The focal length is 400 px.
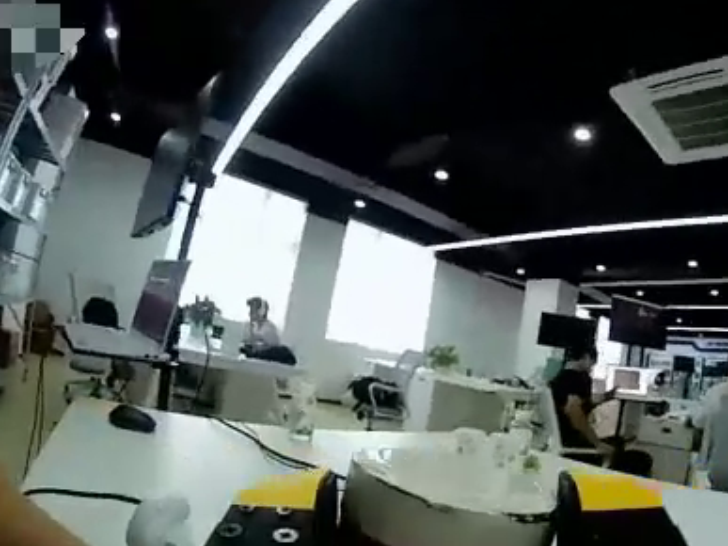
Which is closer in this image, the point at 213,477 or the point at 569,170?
the point at 213,477

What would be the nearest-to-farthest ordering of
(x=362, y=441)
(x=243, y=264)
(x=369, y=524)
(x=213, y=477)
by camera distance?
(x=369, y=524) < (x=213, y=477) < (x=362, y=441) < (x=243, y=264)

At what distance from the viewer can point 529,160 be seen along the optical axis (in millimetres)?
3304

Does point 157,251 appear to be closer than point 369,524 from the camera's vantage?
No

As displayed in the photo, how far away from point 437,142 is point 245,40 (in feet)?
6.30

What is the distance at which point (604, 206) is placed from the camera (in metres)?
3.56

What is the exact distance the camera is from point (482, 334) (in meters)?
5.58

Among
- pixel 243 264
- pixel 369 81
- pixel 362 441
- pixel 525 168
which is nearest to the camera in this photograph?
pixel 362 441

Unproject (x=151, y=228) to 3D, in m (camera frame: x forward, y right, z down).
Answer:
(0.929, -0.562, -0.119)

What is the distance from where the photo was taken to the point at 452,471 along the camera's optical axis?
0.09 m

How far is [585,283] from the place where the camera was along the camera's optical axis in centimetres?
510.7

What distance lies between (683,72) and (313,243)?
14.086ft

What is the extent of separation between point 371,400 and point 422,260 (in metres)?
3.10

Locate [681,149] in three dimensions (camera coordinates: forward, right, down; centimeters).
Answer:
(193.9, 207.3, -89.2)

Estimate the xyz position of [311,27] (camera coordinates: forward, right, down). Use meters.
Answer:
(2.078, -0.388, -1.485)

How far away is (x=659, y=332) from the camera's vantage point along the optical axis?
8.295 ft

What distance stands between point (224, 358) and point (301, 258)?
2877mm

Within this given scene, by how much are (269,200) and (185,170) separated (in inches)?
161.79

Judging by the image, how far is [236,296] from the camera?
14.425 ft

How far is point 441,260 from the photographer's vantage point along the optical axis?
5618 mm

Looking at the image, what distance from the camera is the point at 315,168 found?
4207 mm

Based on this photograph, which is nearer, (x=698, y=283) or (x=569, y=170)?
(x=569, y=170)

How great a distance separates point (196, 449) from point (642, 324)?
3215 millimetres
